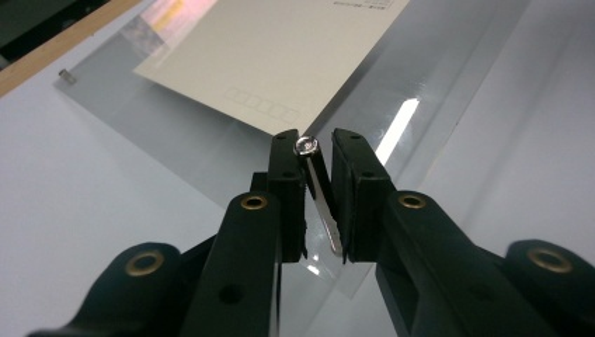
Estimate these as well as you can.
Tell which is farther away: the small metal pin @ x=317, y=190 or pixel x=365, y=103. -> The farther one is pixel x=365, y=103.
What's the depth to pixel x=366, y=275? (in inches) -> About 6.2in.
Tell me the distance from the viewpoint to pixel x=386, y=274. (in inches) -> 3.2in, roughly.
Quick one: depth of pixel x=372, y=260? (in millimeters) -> Looks like 91mm.
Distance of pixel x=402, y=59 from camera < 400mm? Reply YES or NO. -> YES.
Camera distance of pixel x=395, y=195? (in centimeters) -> Maybe 8.1cm.
